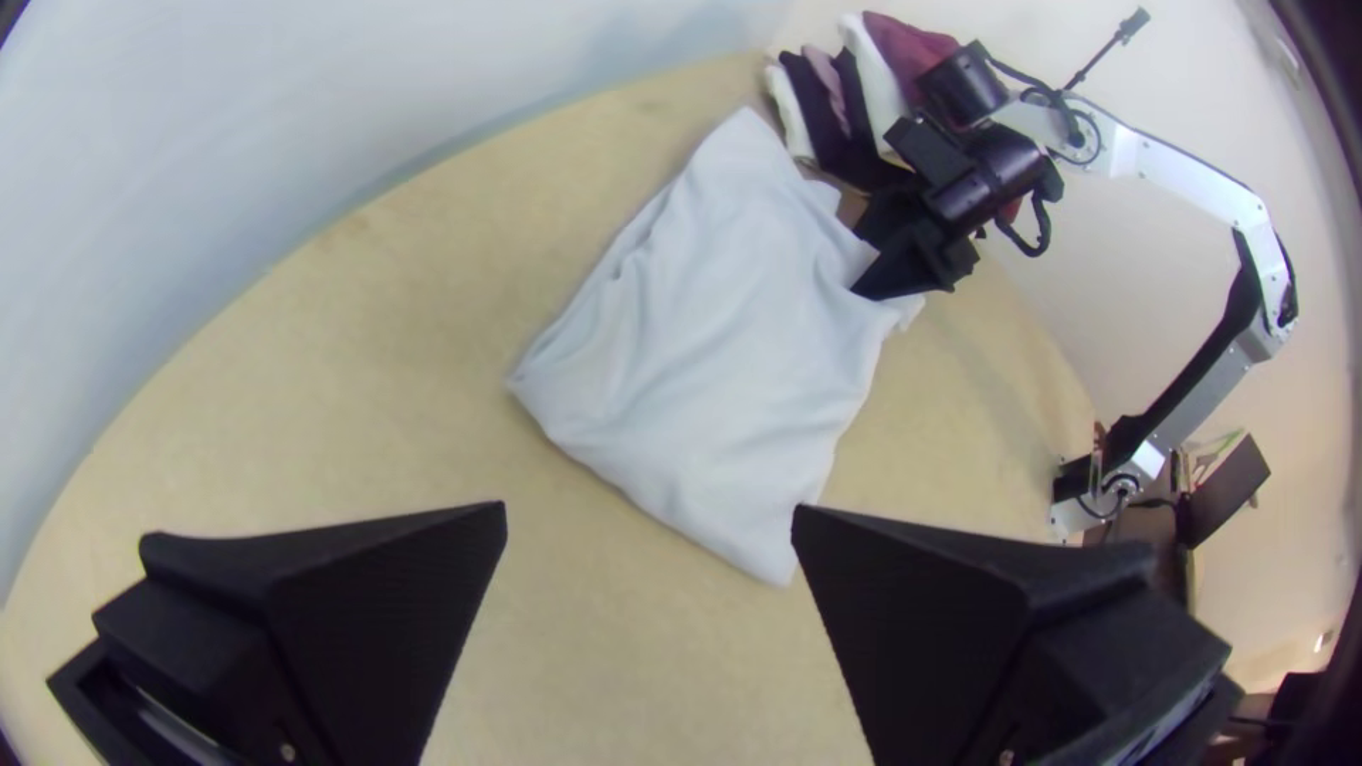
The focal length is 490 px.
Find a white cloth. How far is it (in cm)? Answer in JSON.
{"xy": [693, 379], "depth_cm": 30.5}
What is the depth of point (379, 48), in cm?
23.6
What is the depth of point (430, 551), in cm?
7.4
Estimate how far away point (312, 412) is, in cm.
23.2
